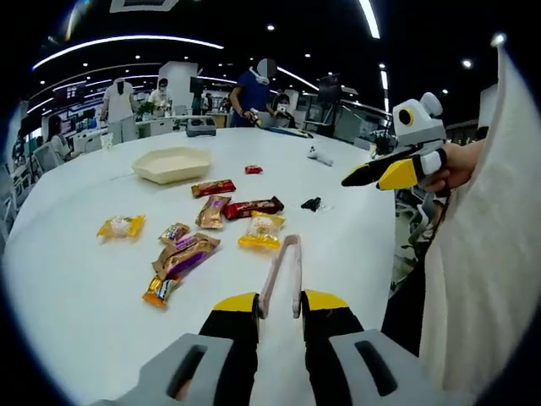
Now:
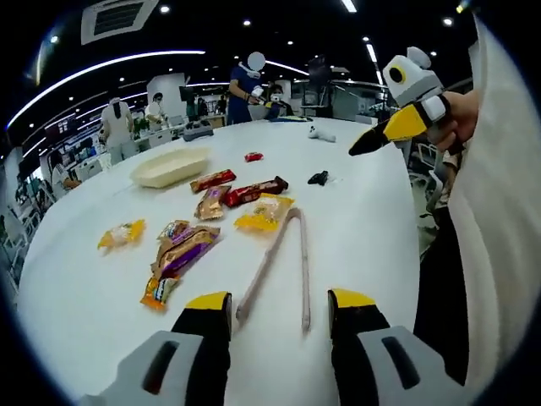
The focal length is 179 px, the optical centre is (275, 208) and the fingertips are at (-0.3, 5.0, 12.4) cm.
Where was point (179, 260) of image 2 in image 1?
[181, 265]
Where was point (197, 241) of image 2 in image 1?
[199, 249]
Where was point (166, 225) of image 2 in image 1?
[167, 226]
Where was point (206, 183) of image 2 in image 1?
[207, 189]
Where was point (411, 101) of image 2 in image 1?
[412, 145]
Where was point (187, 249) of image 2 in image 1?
[190, 256]
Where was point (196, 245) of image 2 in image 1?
[198, 253]
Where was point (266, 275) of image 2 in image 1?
[270, 292]
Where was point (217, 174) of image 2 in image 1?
[218, 183]
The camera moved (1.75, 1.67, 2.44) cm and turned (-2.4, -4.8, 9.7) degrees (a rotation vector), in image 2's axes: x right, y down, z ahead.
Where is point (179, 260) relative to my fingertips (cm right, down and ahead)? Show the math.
Same point in image 1: (181, 265)
Lens distortion: large, but it has little effect on this depth
Without the rotation = (181, 265) rotated by (2.4, 4.8, -9.7) degrees = (210, 268)
Parallax in x = 210 - 179 = 31 px
Pixels from centre = 210 - 275 = -65 px
Depth = (focal length * move right - pixels from centre * move ahead) / parallax = (179 * 1.75 - (-65) * 2.44) / 31 = (313.25 - (-158.6)) / 31 = 471.85 / 31 = 15.2 cm
Right of the camera: about -9.4 cm
Down from the camera: about 5.1 cm
Offset = (right, down, depth) - fingertips = (-9.4, 5.1, 15.2) - (-0.3, 5.0, 12.4) = (-9.1, 0.1, 2.8) cm
If I closed now, would that point be between the fingertips? no
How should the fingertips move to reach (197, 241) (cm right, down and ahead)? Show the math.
Same point in image 1: (199, 249)
Lens distortion: small
Without the rotation = (199, 249) rotated by (2.4, 4.8, -9.7) degrees = (224, 251)
Parallax in x = 224 - 197 = 27 px
Pixels from centre = 224 - 275 = -51 px
Depth = (focal length * move right - pixels from centre * move ahead) / parallax = (179 * 1.75 - (-51) * 2.44) / 27 = (313.25 - (-124.44)) / 27 = 437.69 / 27 = 16.2 cm
Right of the camera: about -7.7 cm
Down from the camera: about 3.2 cm
Offset = (right, down, depth) - fingertips = (-7.7, 3.2, 16.2) - (-0.3, 5.0, 12.4) = (-7.4, -1.8, 3.8) cm
If I closed now, would that point be between the fingertips? no
